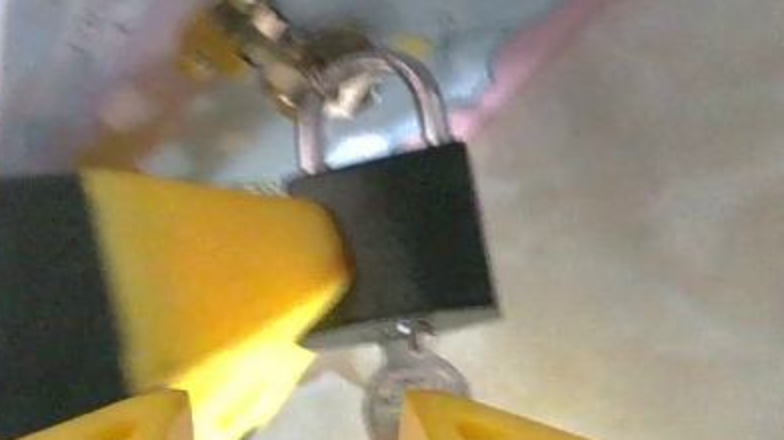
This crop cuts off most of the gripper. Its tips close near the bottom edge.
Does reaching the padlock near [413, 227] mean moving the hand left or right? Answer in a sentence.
Measured against the claw, the padlock near [413, 227] lies right.
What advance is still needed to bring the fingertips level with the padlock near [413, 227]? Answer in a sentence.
The remaining forward travel before the fingers are even with the padlock near [413, 227] is 3.4 centimeters.
